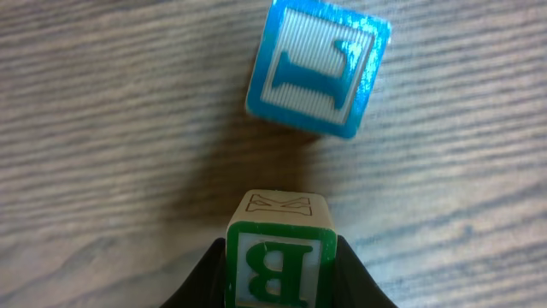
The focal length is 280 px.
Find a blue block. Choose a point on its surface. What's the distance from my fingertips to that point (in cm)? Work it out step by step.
Where the fingertips would meet: at (272, 253), depth: about 9.5 cm
Blue block: at (323, 43), depth: about 6.6 cm
Forward = object depth - fingertip depth = 6.6 - 9.5 = -2.9 cm
Right of the fingertips: about 1.3 cm
Down from the fingertips: about -6.0 cm
Distance = sqrt(forward^2 + right^2 + down^2) = sqrt((-2.9)^2 + 1.3^2 + (-6.0)^2) = 6.8 cm
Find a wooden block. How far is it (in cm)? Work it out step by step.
Location: (282, 234)
Edge pixels: (226, 248), (335, 250)
Size in pixels = sqrt((335 - 226)^2 + (250 - 248)^2) = 109 px
Actual size: about 3.0 cm
Depth = focal length * actual size / size in pixels = 280 * 3.0 / 109 = 7.7 cm
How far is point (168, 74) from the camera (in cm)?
10.1
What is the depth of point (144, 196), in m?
0.110
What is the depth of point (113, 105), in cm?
10.4
